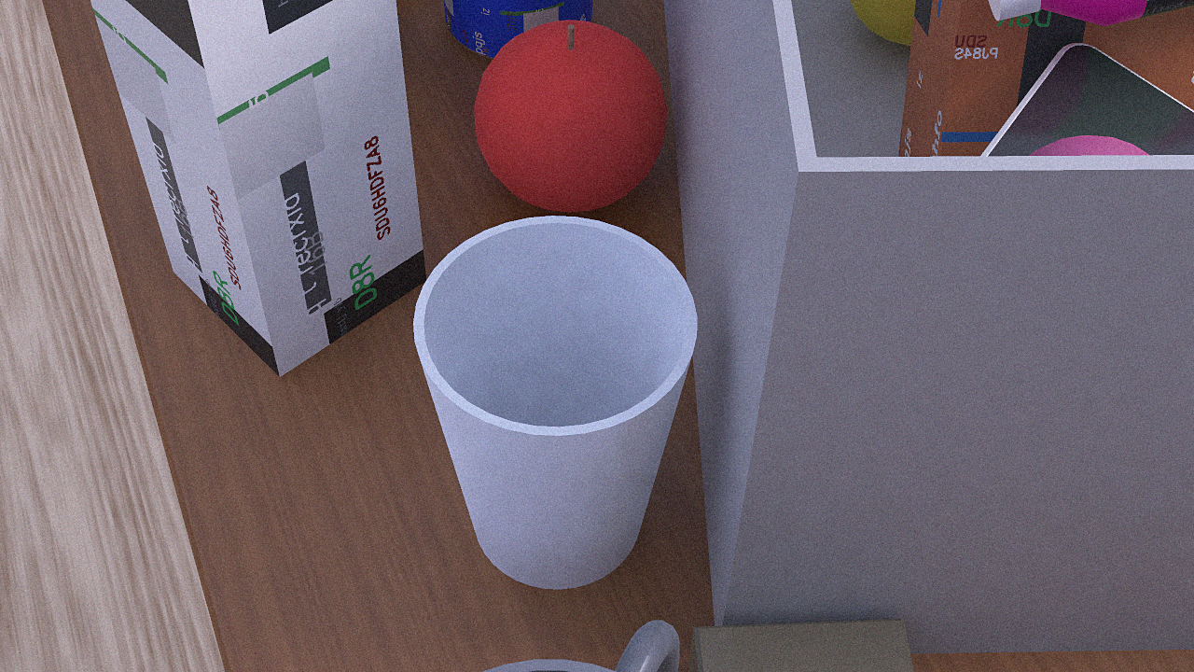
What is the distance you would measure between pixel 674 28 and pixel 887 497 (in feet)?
0.92

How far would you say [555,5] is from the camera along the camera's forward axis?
25.30 inches

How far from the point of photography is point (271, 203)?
49.5 centimetres

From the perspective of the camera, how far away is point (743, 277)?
16.17 inches

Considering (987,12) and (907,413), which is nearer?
(907,413)

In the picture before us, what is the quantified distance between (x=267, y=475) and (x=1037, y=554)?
25.9 cm

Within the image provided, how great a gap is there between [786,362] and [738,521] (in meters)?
0.08

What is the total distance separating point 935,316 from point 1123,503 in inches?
4.23

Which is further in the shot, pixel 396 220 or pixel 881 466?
pixel 396 220

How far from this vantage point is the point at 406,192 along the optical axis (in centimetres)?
54.3

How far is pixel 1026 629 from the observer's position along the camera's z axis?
18.88 inches

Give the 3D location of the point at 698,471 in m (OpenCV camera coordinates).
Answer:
(0.036, 0.048, 0.533)

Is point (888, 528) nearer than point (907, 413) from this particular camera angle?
No

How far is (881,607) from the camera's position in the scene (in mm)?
466

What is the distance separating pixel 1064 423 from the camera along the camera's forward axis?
1.284 feet

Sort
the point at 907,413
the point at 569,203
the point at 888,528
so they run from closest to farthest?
the point at 907,413
the point at 888,528
the point at 569,203

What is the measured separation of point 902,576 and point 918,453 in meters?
0.07

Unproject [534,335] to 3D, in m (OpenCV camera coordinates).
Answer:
(-0.021, 0.000, 0.494)

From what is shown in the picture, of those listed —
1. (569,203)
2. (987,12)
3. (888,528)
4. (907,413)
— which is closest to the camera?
(907,413)

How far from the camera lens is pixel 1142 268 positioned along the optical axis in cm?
34.4

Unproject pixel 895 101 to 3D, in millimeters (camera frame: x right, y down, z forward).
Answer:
(128, -101, 651)

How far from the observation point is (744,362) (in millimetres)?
410

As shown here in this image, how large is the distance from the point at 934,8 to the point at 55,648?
115.9 centimetres
